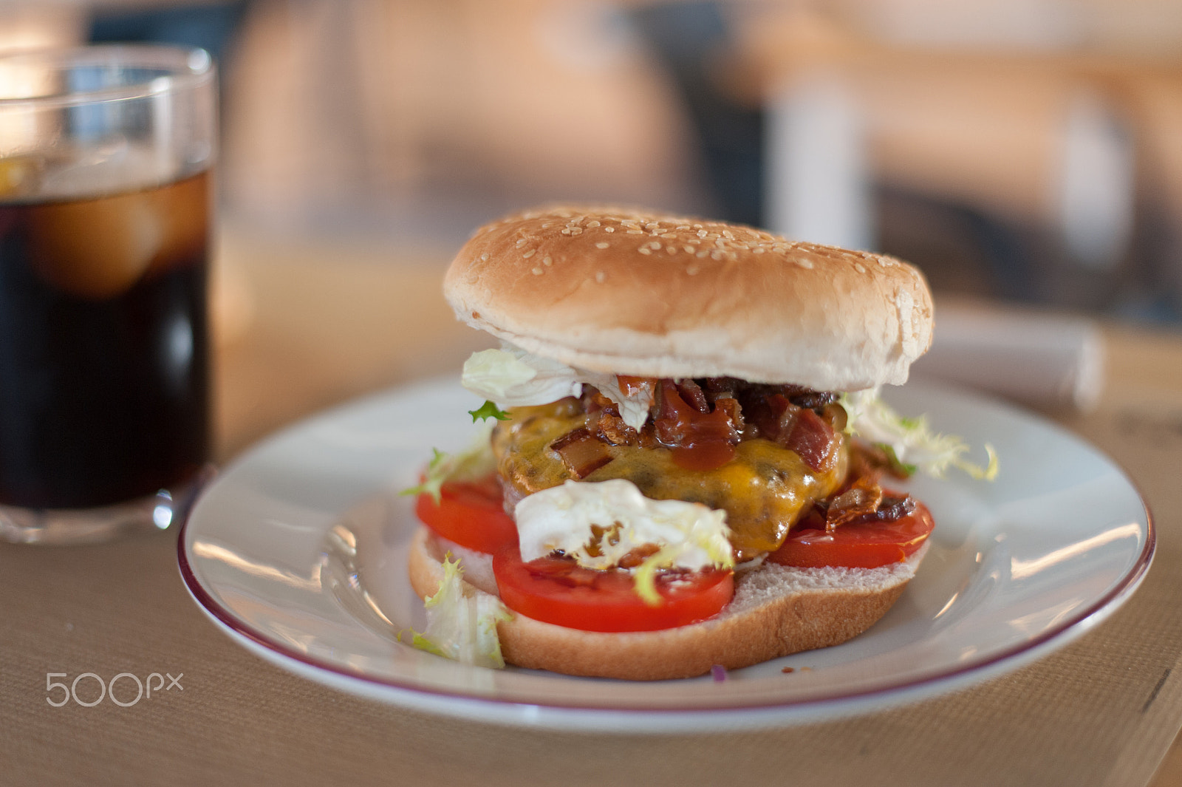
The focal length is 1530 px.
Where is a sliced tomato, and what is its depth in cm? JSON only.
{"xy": [606, 593], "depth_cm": 36.8}
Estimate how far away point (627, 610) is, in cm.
36.3
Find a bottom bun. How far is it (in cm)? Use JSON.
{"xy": [703, 644], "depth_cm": 36.5}
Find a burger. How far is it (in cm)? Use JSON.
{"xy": [673, 447], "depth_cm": 39.3}
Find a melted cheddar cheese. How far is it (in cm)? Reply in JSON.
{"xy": [727, 487], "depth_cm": 38.4}
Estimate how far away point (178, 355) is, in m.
0.448
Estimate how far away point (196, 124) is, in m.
0.444
